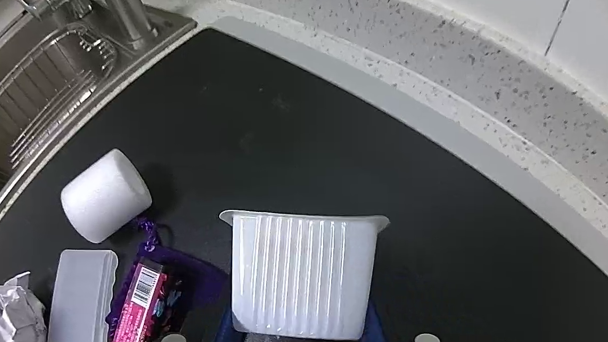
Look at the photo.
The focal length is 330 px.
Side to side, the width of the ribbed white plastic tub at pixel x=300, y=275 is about 4 centimetres.
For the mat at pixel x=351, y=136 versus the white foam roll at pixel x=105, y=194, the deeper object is the mat.
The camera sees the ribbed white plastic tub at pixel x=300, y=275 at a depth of 9 centimetres.
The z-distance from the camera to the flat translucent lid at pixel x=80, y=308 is 16 centimetres.
